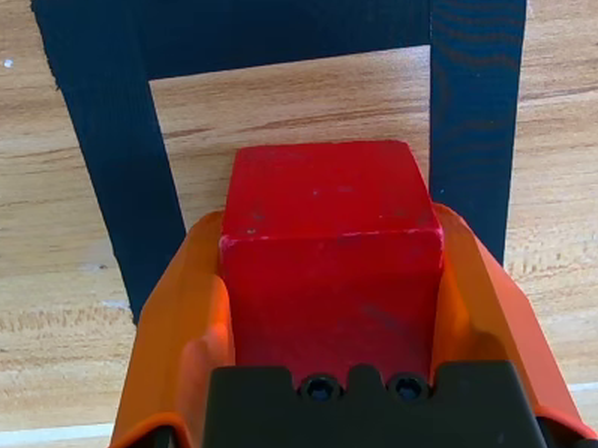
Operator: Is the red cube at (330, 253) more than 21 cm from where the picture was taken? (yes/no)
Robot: No
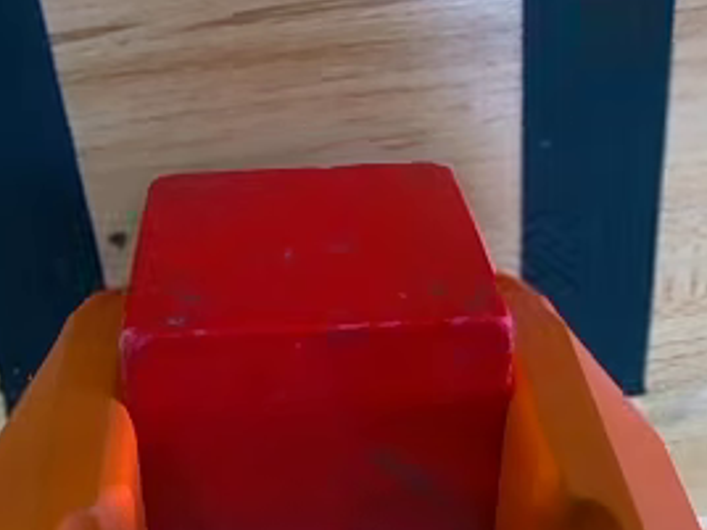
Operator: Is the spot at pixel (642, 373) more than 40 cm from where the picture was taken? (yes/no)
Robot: No
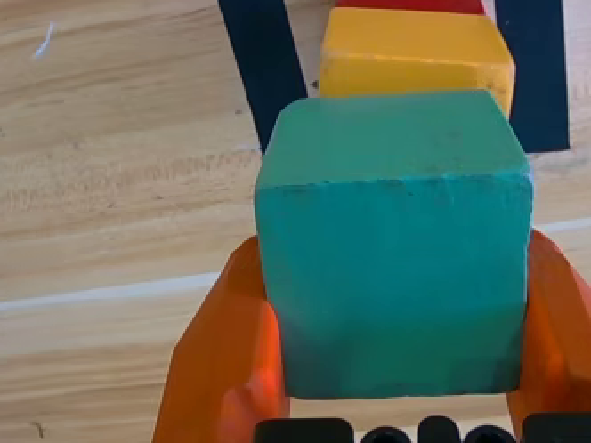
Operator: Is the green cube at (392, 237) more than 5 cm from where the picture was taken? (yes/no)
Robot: Yes
